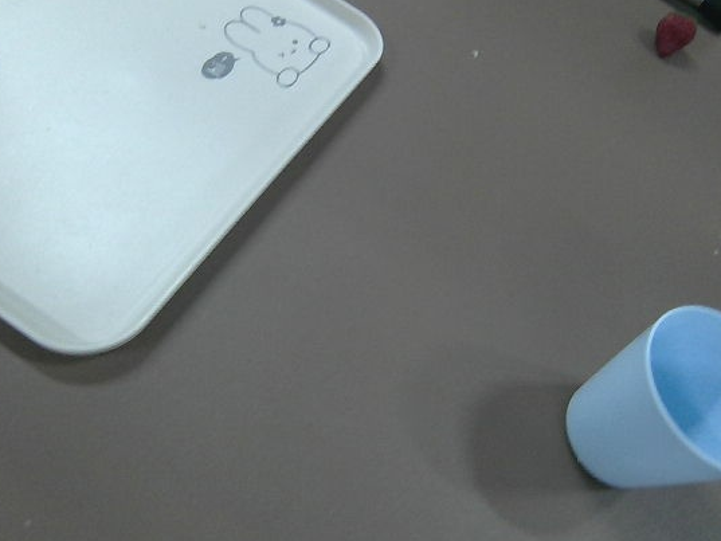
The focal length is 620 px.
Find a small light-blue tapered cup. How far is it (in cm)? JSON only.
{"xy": [659, 415], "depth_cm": 26.5}
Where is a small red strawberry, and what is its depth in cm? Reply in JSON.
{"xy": [674, 32], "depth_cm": 53.1}
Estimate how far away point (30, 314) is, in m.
0.290
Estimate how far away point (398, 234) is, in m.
0.375
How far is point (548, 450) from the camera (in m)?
0.332
